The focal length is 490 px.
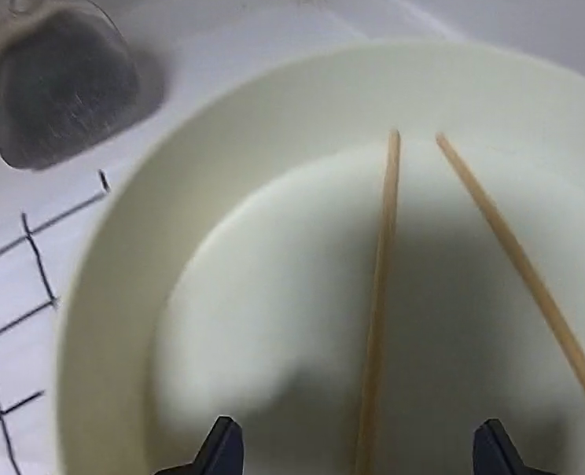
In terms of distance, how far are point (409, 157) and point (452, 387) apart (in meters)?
0.117

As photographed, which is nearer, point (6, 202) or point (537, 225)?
point (537, 225)

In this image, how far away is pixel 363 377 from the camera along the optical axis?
172mm

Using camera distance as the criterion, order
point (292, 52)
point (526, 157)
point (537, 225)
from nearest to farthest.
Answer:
point (537, 225)
point (526, 157)
point (292, 52)

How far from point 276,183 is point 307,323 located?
0.233ft

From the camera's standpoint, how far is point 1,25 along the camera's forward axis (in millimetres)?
218

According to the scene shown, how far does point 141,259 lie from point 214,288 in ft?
0.121

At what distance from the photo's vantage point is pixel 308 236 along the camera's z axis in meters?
0.209

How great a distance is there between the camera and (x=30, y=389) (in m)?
0.194

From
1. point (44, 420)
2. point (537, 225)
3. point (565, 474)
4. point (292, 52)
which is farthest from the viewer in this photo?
point (292, 52)

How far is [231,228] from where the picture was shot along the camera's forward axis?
21.2 centimetres

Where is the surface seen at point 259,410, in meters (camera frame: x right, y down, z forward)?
(-0.013, 0.062, 0.166)

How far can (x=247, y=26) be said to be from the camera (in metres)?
0.359

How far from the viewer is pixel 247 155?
20.5cm

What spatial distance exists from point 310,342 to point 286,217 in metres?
0.060

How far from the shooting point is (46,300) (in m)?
0.215

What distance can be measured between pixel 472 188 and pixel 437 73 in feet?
0.192

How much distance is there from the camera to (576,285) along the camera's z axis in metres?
0.193

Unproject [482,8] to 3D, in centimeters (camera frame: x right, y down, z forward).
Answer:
(10.8, -14.3, 25.3)

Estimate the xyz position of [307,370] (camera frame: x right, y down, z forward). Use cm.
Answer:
(0.5, 4.9, 17.5)

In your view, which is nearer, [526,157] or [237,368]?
[237,368]

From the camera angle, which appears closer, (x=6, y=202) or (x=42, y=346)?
(x=42, y=346)

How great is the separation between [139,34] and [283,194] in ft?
0.672
